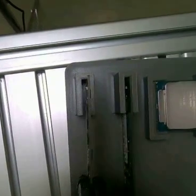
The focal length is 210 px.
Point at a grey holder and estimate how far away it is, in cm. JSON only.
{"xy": [169, 168], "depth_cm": 19.5}
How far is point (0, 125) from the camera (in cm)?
20.3
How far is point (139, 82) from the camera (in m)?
0.188
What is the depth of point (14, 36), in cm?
19.7
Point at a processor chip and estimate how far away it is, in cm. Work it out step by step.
Location: (184, 103)
Endpoints: (183, 81), (186, 129)
Size in the image = √((186 − 183)² + (129 − 81)²) = 48 px
True size ≈ 4.1 cm
Distance from the camera = focal length × true size / size in the image = 210 × 4.1 / 48 = 17.9 cm
